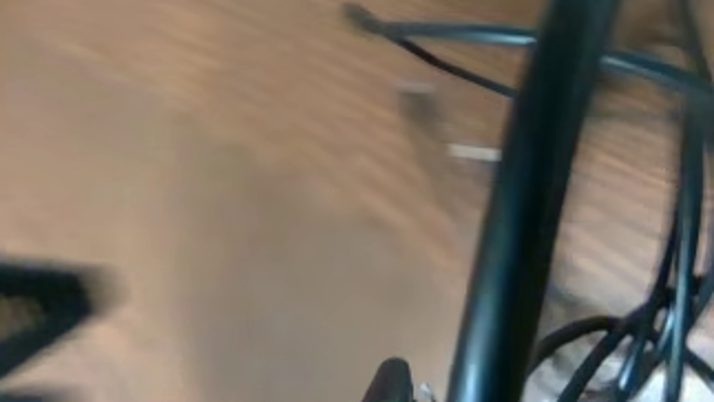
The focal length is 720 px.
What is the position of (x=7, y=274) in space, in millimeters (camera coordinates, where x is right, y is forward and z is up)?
(-111, 242, -23)

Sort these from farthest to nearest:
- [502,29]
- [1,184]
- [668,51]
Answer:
[1,184] → [502,29] → [668,51]

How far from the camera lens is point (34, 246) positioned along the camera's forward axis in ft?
2.479

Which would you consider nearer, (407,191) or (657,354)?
(657,354)

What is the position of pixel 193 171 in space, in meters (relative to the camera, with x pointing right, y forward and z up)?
(-0.126, 0.574, 0.024)

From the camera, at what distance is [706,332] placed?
12.19 inches

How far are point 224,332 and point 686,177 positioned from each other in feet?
1.157

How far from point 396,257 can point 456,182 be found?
6.2 cm

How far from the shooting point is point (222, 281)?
1.793ft

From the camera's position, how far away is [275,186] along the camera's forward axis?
1.667ft

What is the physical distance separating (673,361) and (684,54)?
0.464 feet

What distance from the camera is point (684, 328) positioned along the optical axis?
31.6 centimetres

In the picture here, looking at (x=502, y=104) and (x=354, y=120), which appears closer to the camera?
(x=502, y=104)

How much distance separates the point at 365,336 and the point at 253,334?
0.107m

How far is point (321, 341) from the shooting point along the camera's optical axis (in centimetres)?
47.4

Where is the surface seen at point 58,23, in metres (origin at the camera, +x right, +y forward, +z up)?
(-0.298, 0.740, 0.180)

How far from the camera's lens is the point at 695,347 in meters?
0.313

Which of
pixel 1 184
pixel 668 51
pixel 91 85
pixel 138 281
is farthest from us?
pixel 1 184

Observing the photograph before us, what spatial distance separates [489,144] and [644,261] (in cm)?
10.5

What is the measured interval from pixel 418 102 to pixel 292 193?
0.121 metres

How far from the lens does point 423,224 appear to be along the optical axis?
420 mm

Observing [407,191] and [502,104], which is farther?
[407,191]

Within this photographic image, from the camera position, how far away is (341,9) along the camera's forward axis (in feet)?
1.540
